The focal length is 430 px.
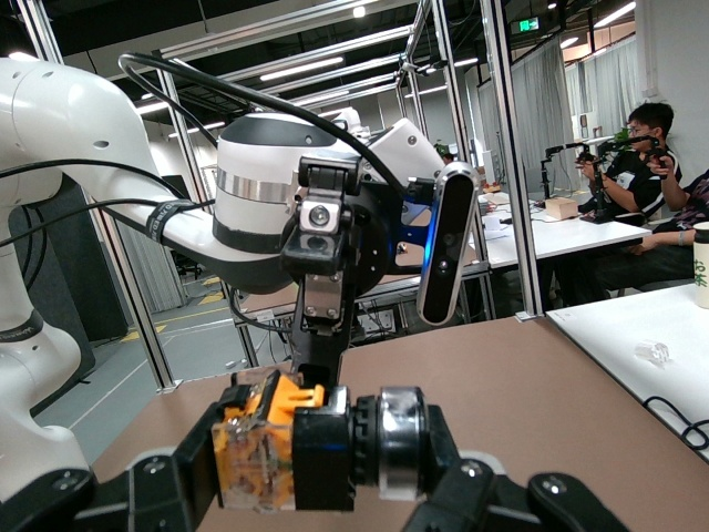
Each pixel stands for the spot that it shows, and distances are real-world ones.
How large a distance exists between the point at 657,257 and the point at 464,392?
60.31 inches

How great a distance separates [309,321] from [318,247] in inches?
3.16

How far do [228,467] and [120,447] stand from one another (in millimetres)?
1146

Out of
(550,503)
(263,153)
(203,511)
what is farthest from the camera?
(263,153)

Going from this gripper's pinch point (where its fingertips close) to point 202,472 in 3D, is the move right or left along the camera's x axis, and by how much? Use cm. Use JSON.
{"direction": "left", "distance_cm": 3.4}

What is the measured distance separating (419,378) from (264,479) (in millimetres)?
961

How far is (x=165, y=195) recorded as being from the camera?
41.9 cm

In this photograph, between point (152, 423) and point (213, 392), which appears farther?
point (213, 392)

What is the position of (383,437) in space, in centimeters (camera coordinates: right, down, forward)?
(0.8, 5.1, 12.8)

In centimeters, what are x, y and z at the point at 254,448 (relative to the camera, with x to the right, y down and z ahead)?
(-3.1, 5.4, 12.8)

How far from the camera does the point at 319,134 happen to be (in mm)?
312

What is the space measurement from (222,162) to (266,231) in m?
0.064

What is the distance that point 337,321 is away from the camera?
297 millimetres

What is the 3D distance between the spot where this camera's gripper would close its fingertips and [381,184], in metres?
0.169

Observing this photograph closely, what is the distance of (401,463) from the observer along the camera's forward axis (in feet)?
0.418

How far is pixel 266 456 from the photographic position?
0.421 feet

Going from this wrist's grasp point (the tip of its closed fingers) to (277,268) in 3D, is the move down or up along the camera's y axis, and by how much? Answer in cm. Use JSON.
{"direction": "up", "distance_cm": 5.9}

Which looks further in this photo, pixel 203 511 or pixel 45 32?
pixel 45 32

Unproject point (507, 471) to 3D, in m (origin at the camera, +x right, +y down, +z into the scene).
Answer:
(0.248, 0.335, 0.700)

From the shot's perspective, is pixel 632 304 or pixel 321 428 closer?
pixel 321 428

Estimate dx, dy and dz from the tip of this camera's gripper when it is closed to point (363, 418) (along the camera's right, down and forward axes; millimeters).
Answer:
(13, -12, -28)

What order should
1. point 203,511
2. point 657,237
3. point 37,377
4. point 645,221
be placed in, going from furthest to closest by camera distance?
point 645,221, point 657,237, point 37,377, point 203,511

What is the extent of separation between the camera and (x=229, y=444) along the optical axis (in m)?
0.129

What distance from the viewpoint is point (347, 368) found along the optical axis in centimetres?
119.3

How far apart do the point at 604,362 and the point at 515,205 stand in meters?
0.479

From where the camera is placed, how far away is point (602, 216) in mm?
2257

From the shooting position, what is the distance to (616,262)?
2.008 metres
